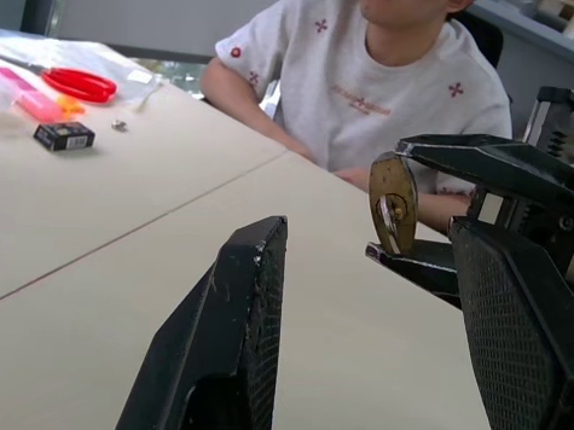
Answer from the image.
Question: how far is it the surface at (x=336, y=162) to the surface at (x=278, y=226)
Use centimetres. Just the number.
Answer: 82.0

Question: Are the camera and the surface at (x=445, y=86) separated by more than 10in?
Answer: Yes.

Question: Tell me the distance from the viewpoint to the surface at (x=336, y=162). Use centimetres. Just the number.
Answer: 90.2

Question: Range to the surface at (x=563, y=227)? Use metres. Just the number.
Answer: 0.139

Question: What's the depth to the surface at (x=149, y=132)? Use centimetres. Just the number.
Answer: 58.5

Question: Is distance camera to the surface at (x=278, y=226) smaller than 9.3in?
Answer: Yes.

